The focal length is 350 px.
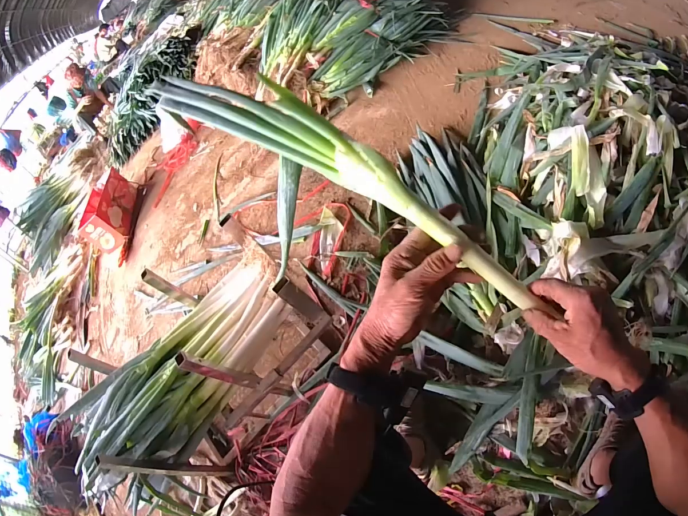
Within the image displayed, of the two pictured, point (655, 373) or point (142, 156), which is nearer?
point (655, 373)

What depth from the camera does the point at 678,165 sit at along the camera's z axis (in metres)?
0.557

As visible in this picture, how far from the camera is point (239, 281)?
850mm

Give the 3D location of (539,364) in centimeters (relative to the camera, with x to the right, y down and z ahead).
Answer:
(39.4, 23.4, 62.5)

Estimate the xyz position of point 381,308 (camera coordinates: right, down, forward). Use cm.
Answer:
(3.6, 5.0, 34.5)

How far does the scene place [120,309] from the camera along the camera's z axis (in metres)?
1.456

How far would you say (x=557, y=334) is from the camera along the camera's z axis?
294 mm

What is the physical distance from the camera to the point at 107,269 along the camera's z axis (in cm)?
169.3

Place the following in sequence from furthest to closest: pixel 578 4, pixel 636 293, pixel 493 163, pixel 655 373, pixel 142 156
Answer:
pixel 142 156 > pixel 578 4 > pixel 493 163 > pixel 636 293 > pixel 655 373

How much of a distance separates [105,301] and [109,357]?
1.154 feet

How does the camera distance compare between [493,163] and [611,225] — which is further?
[493,163]

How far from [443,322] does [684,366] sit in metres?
0.661

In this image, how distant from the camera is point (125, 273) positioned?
156.9 centimetres

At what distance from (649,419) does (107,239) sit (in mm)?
2188

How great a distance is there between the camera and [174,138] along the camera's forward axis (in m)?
1.856

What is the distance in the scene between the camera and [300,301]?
2.452 feet

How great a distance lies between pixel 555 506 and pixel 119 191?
2339 mm

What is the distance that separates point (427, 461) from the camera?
0.677 m

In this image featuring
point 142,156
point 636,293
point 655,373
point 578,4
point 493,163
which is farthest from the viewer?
point 142,156

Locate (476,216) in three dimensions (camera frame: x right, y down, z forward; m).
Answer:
(0.348, -0.106, 0.874)

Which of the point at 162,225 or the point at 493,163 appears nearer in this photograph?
the point at 493,163

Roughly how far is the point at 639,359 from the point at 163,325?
148.2 cm

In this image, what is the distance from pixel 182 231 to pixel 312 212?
721mm
